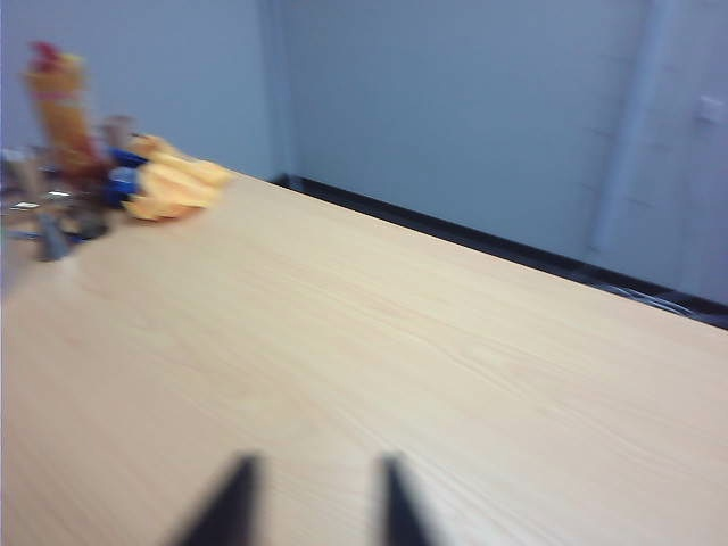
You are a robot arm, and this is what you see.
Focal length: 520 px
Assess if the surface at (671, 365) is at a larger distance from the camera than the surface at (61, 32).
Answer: nope
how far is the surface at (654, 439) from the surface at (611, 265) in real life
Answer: about 1.59 m
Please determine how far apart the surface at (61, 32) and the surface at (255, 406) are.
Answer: about 1.68 m
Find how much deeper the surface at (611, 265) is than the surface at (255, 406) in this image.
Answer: about 1.40 m
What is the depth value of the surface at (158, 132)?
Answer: about 2.05 m
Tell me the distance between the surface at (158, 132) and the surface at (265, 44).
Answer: about 0.67 m
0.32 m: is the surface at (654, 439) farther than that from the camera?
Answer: yep
